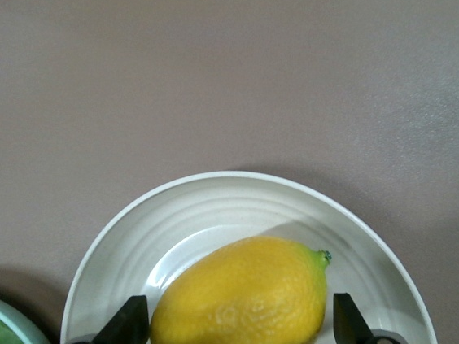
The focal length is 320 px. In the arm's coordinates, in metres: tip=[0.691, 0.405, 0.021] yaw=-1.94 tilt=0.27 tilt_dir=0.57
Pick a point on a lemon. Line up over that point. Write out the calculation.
Lemon: at (241, 316)
Going straight down, the gripper lands at: (241, 298)
Offset right in the image ~ 0.011 m
Offset up in the image ~ 0.005 m (as if seen from straight overhead; perspective puts the point's pixel below the landing spot)
Image right, in the arm's axes = (cos(yaw), sin(yaw)) = (cos(-1.94), sin(-1.94)) = (-0.361, -0.933)
Image up, in the arm's axes = (-sin(yaw), cos(yaw)) = (0.933, -0.361)
Move = offset right * image right + offset up * image up = 0.011 * (-0.361, -0.933) + 0.005 * (0.933, -0.361) = (0.001, -0.012) m
New position = tip + move = (0.691, 0.405) + (0.001, -0.012) = (0.692, 0.393) m
Length of the move = sqrt(0.001**2 + (-0.012)**2) = 0.012 m
Already lined up (within 0.02 m)? 0.012 < 0.02, so yes
